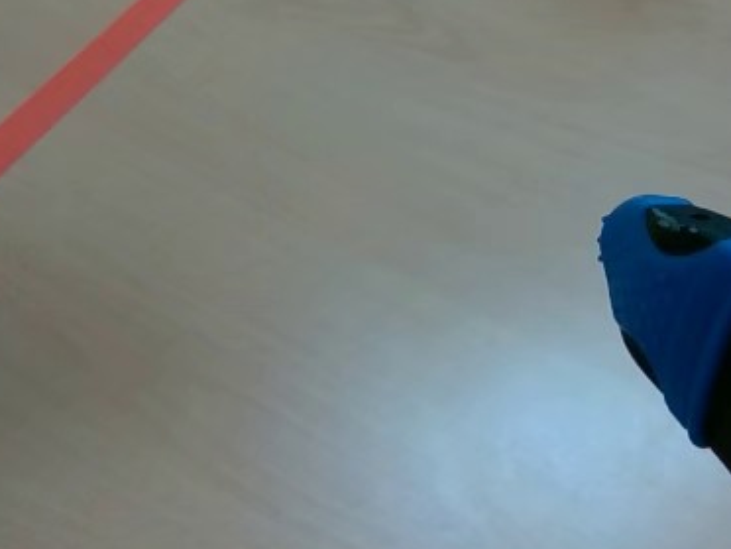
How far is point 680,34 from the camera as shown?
444 mm

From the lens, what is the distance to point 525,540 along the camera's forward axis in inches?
11.12

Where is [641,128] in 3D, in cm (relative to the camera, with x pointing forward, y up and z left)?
(39.8, 7.7, -14.5)

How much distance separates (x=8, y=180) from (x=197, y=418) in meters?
0.137

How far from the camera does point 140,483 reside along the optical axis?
27.4cm

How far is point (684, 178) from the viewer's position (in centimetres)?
38.4

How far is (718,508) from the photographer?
0.979ft

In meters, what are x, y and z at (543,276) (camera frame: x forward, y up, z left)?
(0.342, 0.000, -0.078)

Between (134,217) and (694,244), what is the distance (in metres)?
0.273

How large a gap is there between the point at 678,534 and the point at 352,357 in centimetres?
13.7

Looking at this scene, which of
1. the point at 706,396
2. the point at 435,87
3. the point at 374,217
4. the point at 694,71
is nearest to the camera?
the point at 706,396

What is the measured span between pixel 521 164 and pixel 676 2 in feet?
0.603

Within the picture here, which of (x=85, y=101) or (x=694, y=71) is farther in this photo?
(x=694, y=71)

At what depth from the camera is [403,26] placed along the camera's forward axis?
413 mm

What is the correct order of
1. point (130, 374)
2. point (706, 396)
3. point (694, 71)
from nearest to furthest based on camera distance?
1. point (706, 396)
2. point (130, 374)
3. point (694, 71)

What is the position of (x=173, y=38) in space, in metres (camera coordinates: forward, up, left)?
(0.384, 0.121, 0.098)

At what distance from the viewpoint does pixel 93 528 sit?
0.868 ft

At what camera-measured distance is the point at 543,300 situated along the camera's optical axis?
13.19 inches

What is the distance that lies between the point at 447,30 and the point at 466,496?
0.823ft

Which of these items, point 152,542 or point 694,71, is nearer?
point 152,542

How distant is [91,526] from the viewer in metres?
0.265

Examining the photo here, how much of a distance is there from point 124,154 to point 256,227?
2.78 inches

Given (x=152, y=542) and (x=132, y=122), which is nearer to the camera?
(x=152, y=542)
